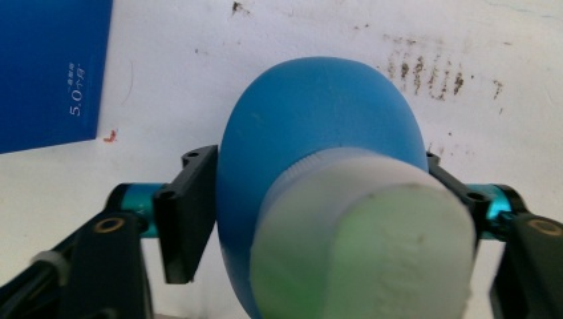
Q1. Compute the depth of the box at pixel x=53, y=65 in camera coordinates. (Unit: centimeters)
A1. 16.1

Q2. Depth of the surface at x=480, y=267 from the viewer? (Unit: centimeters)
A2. 25.5

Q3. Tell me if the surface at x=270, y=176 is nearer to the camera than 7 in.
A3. Yes

